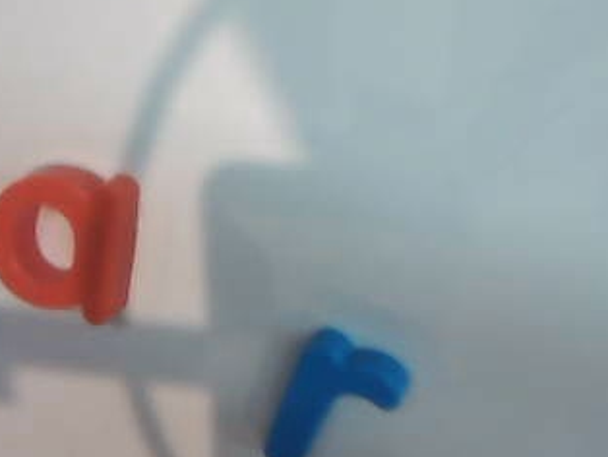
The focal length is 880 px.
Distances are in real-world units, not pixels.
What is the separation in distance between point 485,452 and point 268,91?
0.06m

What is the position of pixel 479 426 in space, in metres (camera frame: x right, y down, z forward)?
(0.026, 0.029, 0.131)

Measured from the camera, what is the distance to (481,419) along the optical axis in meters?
0.13

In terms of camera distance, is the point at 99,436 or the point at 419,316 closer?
the point at 419,316

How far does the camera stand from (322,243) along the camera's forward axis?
127mm

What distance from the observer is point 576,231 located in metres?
0.12

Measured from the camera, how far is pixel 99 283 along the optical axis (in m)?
0.14

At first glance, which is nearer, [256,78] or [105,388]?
[256,78]

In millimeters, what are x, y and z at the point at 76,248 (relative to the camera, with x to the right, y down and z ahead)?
(-33, 3, 136)

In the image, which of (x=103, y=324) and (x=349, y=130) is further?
(x=103, y=324)

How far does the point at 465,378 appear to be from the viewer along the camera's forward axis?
0.13m

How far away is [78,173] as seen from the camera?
0.438 feet

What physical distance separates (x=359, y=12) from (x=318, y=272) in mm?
38

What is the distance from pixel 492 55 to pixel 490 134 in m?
0.01

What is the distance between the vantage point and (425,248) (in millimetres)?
123

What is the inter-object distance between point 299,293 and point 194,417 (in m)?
0.03

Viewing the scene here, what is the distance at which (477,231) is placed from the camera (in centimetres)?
12.0

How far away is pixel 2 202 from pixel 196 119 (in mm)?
33

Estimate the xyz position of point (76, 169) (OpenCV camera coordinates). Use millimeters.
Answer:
(-33, -9, 134)

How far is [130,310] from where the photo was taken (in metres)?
0.14

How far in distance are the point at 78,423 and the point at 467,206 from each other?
0.08 metres
